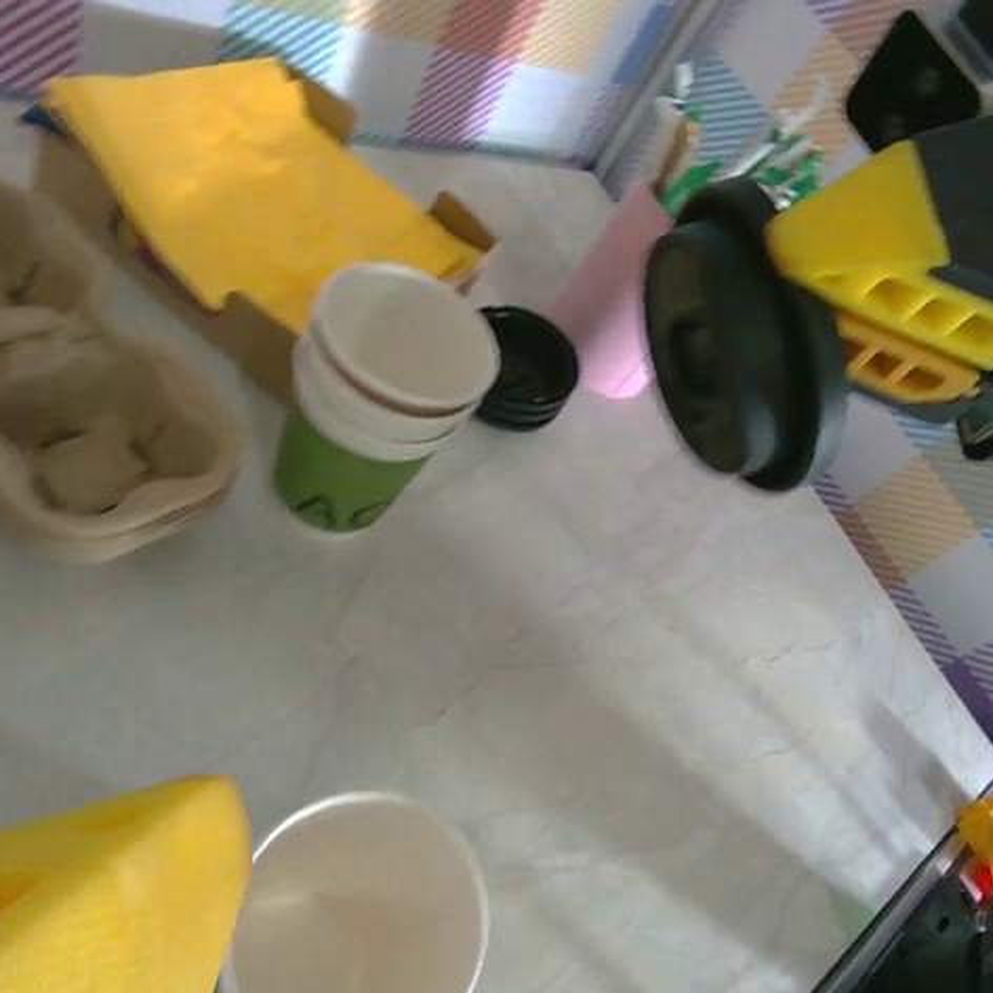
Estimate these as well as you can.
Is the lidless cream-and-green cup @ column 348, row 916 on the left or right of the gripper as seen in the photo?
Left
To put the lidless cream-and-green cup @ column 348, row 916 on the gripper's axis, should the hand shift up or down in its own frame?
Down
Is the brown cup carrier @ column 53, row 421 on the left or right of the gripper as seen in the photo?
Left
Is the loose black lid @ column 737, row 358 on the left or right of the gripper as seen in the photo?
Right
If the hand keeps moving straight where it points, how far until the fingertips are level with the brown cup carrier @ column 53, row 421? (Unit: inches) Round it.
Approximately 12 inches
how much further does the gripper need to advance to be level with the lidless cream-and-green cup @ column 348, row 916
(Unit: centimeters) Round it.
Approximately 18 centimeters
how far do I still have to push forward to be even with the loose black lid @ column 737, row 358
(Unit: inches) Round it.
Approximately 5 inches
